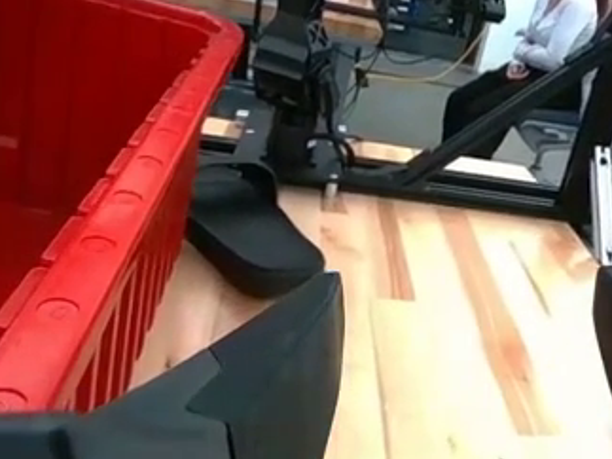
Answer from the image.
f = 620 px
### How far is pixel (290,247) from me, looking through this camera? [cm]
Around 55.7 cm.

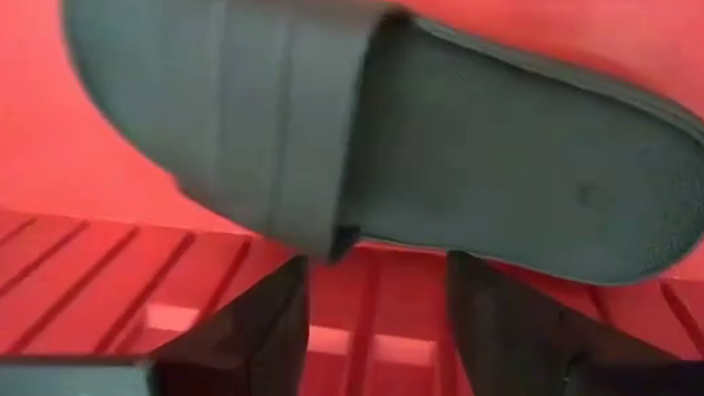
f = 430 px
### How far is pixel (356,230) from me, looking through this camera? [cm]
Around 18.5 cm.

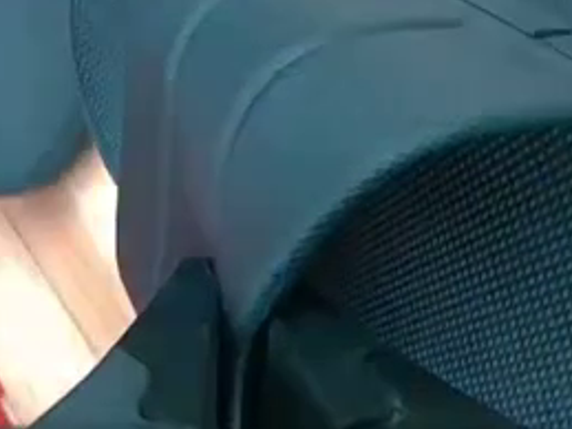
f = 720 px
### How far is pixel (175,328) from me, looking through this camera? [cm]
Around 7.9 cm.

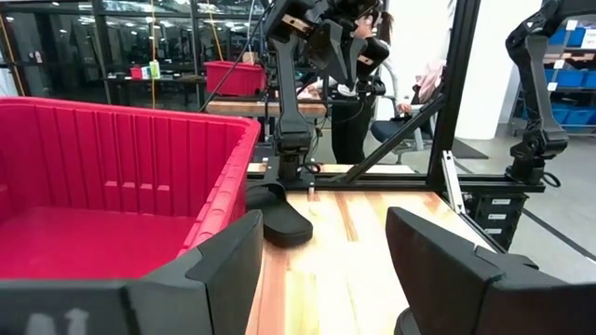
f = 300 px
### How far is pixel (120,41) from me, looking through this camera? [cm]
Around 492.4 cm.

